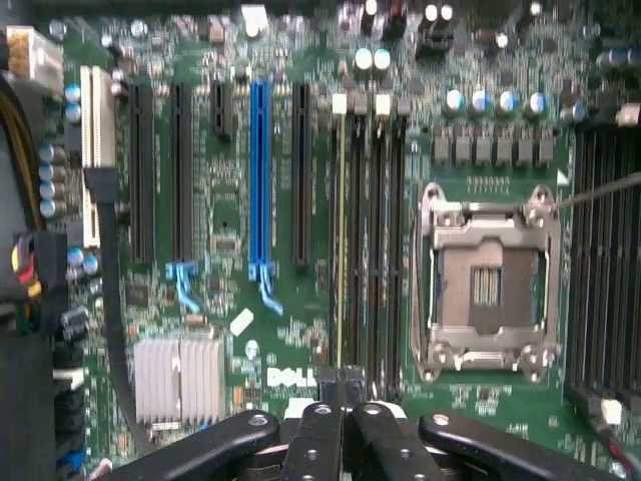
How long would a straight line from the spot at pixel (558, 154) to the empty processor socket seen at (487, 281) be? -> It's about 7.4 centimeters.
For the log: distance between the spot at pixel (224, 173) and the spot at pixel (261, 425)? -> That's roughly 13.9 centimeters.
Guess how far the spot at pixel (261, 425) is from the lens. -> 9.6 centimeters or so.
